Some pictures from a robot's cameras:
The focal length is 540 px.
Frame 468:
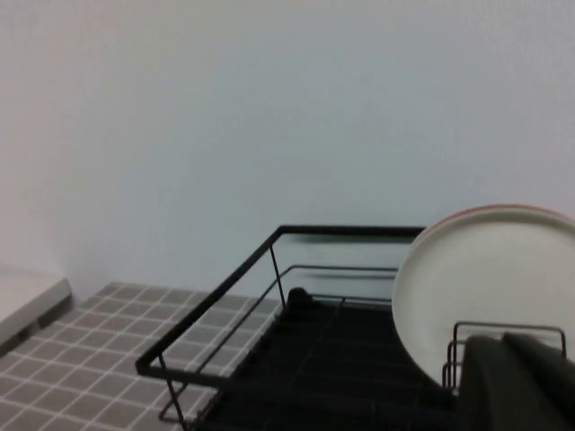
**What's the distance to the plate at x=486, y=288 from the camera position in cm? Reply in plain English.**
From where the picture was taken, the plate at x=486, y=288 is about 56.1 cm away.

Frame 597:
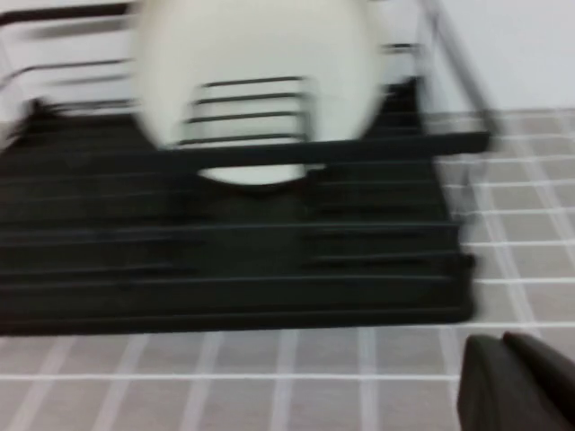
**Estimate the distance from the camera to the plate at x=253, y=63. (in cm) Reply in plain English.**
The camera sees the plate at x=253, y=63 at a depth of 50.7 cm.

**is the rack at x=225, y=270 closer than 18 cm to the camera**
No.

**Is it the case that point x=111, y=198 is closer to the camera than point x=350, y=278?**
No.

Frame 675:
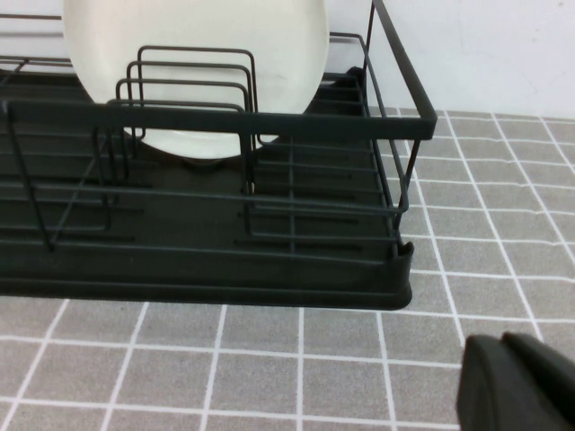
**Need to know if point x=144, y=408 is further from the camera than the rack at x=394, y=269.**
No.

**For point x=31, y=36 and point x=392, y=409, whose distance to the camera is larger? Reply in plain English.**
Of point x=31, y=36 and point x=392, y=409, the one farther from the camera is point x=31, y=36.

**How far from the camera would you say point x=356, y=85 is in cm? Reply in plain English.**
The depth of point x=356, y=85 is 60.9 cm.

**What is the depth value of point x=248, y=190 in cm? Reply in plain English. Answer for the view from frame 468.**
The picture puts point x=248, y=190 at a depth of 68.8 cm.

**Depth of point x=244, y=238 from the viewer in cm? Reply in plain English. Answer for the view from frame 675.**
The camera sees point x=244, y=238 at a depth of 41.9 cm.

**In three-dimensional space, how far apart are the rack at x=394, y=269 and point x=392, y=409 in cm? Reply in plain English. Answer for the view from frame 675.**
The distance from the rack at x=394, y=269 to point x=392, y=409 is 10.2 cm.

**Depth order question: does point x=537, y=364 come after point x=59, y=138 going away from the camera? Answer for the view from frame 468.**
No.

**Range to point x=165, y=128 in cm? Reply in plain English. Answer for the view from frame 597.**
Along the camera's viewing axis, point x=165, y=128 is 50.4 cm out.

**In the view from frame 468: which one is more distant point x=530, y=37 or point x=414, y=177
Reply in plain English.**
Measured from the camera, the farther of point x=530, y=37 and point x=414, y=177 is point x=414, y=177.

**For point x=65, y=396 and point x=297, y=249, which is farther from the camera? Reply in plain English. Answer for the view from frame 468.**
Of point x=65, y=396 and point x=297, y=249, the more distant from the viewpoint is point x=297, y=249.

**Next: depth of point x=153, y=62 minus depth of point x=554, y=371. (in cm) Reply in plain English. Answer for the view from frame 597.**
The difference in camera distance, point x=153, y=62 minus point x=554, y=371, is 39.6 cm.

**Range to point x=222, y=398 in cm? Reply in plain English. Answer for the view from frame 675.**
The camera sees point x=222, y=398 at a depth of 32.3 cm.

